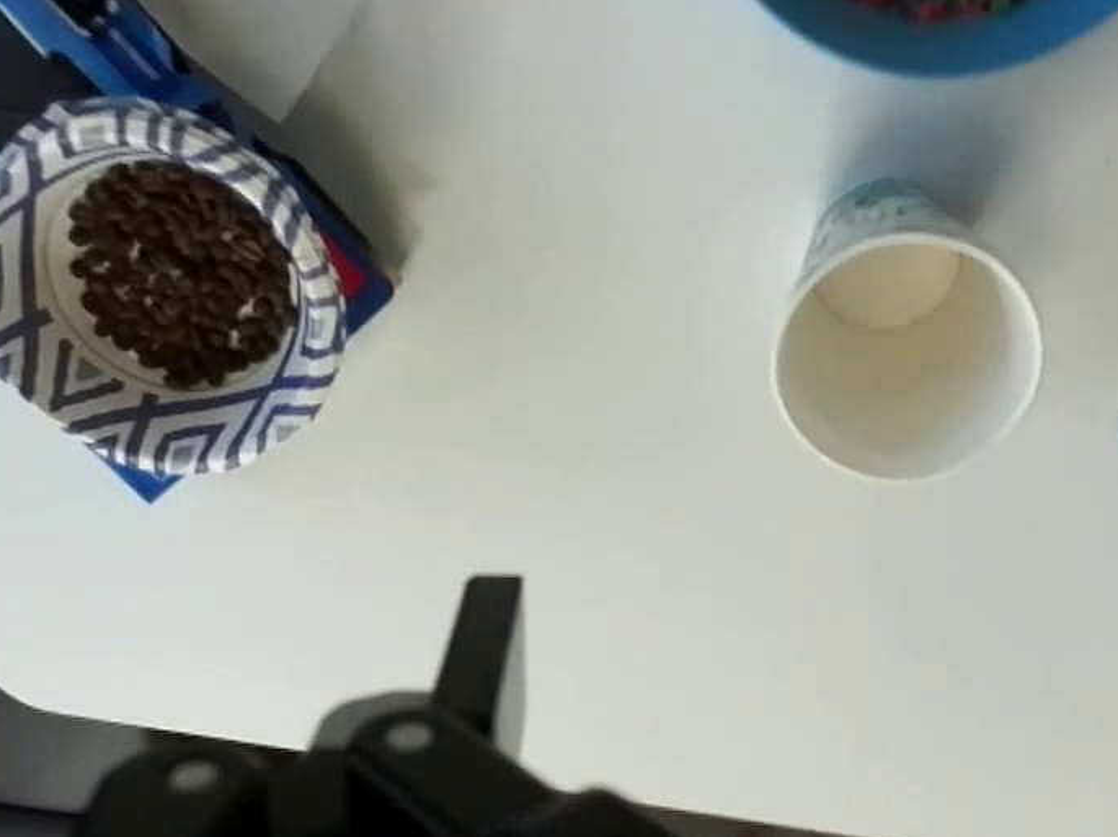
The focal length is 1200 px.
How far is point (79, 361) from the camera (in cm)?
50.4
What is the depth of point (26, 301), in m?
0.484
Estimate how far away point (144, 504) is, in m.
0.620
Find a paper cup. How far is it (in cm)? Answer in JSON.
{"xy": [908, 389], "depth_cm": 46.4}
